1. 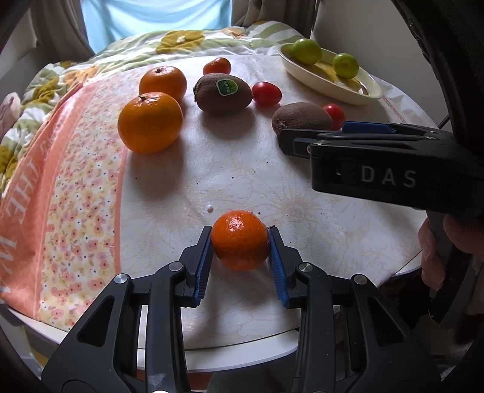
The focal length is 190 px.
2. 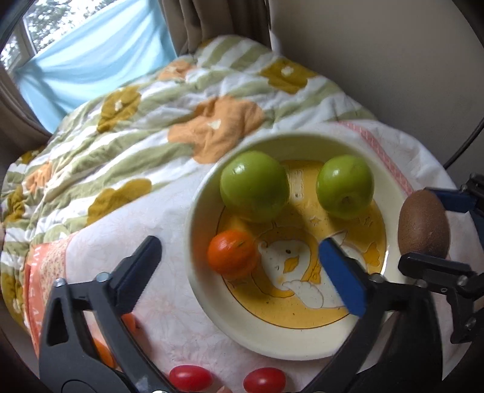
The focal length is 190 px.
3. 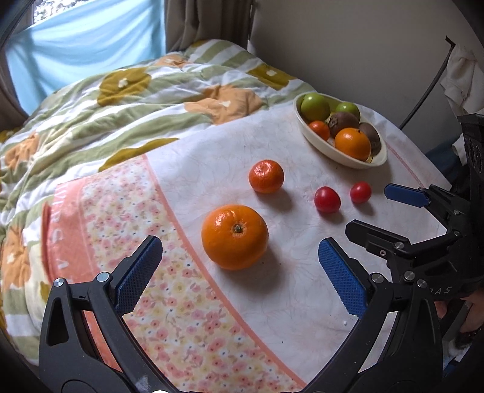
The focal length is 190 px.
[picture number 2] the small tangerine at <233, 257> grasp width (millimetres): 37
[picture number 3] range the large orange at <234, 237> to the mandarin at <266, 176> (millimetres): 81
